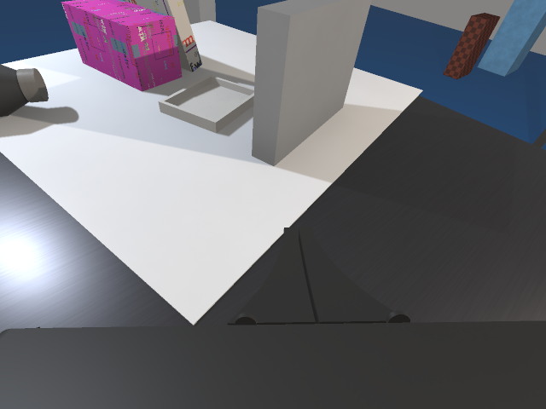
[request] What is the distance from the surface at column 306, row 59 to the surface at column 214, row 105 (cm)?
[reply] 13.9
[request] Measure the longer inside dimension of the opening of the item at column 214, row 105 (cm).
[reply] 8.3
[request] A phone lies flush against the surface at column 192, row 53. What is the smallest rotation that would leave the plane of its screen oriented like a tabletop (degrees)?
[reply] 90
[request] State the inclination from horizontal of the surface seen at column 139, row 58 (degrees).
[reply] 89
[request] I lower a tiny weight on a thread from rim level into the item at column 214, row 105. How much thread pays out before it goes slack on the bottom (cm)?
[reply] 0.8
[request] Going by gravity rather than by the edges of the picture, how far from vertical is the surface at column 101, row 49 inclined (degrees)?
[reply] 0
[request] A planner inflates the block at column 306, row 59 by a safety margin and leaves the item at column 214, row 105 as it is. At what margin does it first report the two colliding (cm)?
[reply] 5.0
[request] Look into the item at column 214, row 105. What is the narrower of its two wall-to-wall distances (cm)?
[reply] 6.5
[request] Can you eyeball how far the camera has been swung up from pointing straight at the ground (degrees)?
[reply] 45
